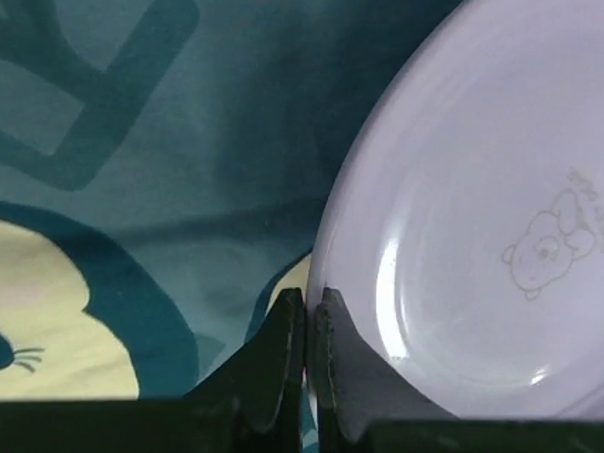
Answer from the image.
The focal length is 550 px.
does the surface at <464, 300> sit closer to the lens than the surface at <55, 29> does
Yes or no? no
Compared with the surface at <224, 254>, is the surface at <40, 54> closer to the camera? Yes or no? yes
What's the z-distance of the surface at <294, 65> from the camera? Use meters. 0.135 m
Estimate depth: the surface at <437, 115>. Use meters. 0.143 m
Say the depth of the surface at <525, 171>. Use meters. 0.165 m
